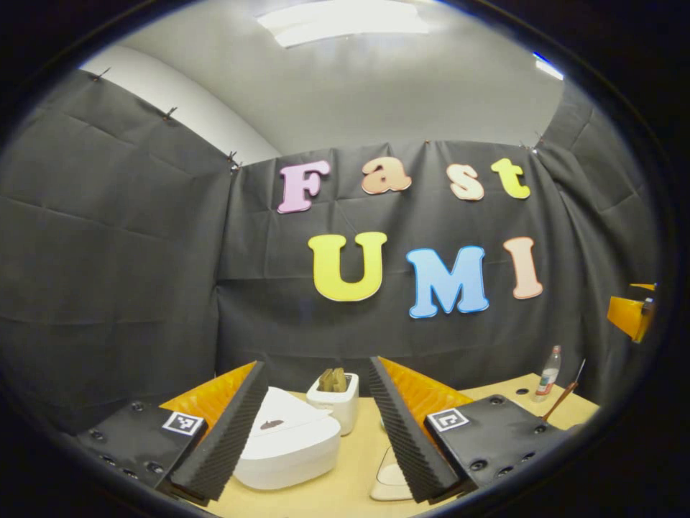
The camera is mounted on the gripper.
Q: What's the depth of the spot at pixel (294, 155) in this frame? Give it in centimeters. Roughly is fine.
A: roughly 131 centimeters
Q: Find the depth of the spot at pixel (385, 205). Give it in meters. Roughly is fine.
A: roughly 1.06 meters
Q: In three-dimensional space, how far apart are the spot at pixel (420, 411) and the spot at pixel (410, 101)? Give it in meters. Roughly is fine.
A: roughly 2.88 meters
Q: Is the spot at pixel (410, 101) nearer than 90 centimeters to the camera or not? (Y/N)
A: N
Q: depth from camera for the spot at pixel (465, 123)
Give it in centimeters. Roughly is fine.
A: roughly 204 centimeters
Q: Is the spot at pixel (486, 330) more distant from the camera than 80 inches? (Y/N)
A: N
